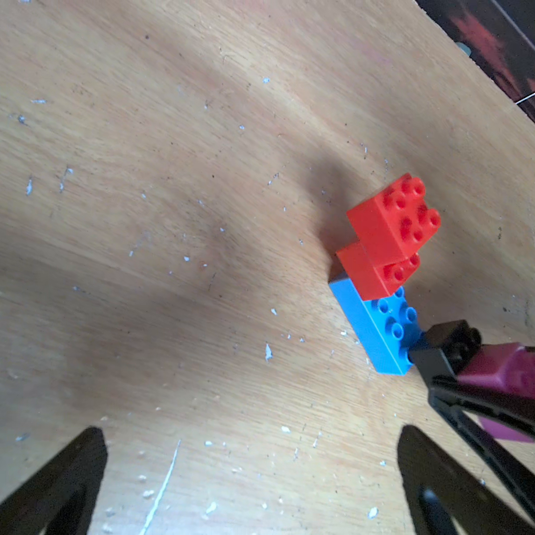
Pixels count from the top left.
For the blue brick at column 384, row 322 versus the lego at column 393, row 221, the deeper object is the blue brick.
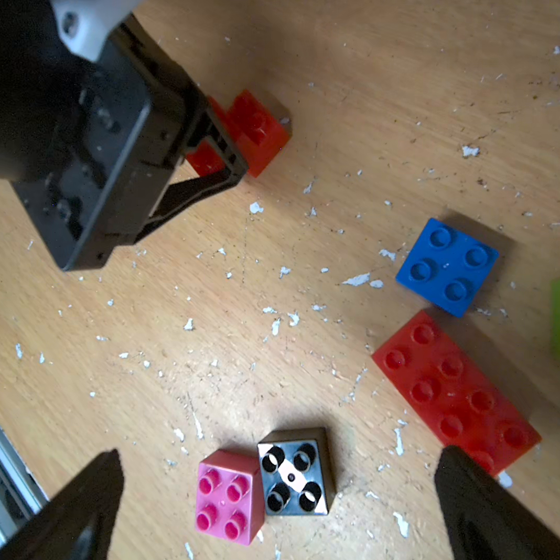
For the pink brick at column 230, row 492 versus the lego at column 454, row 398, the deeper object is the pink brick.
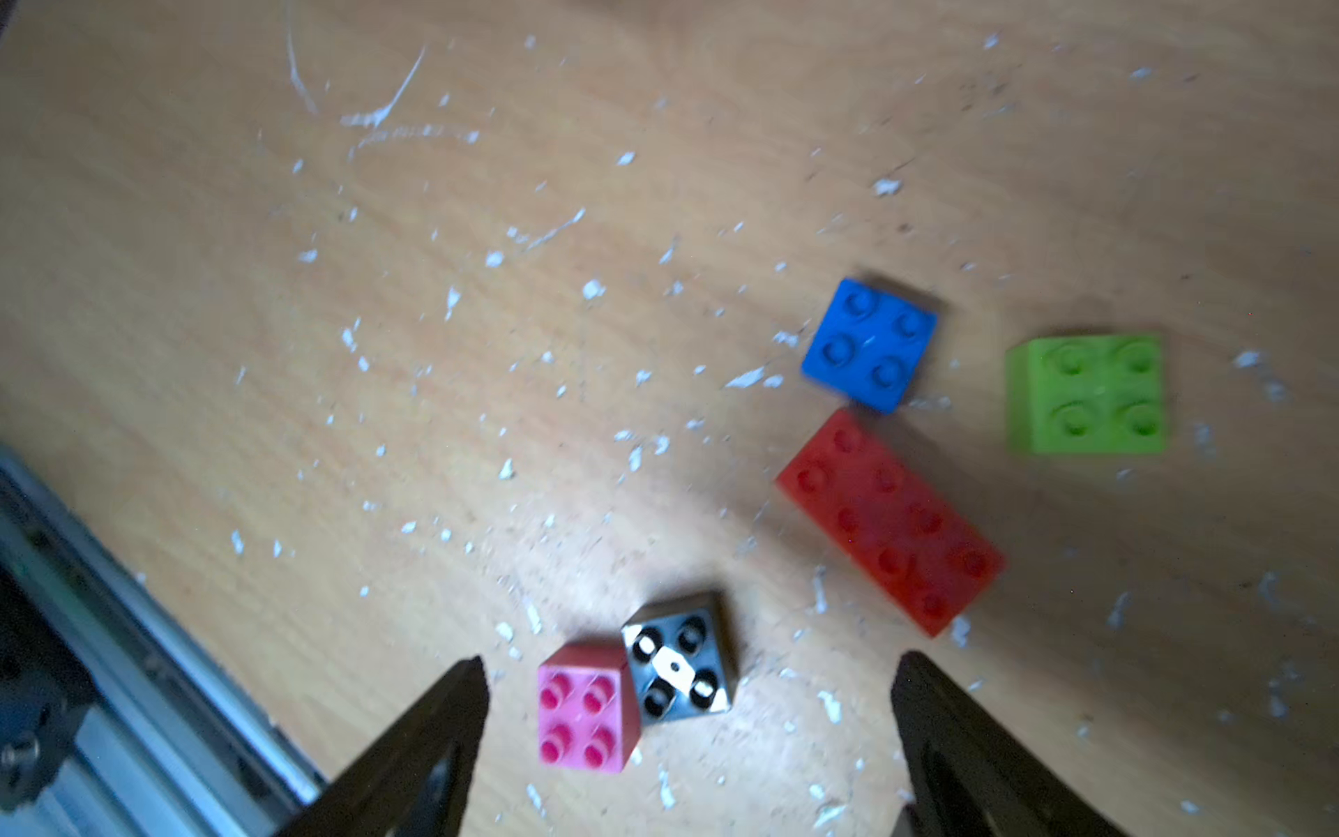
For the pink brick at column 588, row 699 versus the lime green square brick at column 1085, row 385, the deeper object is the pink brick.
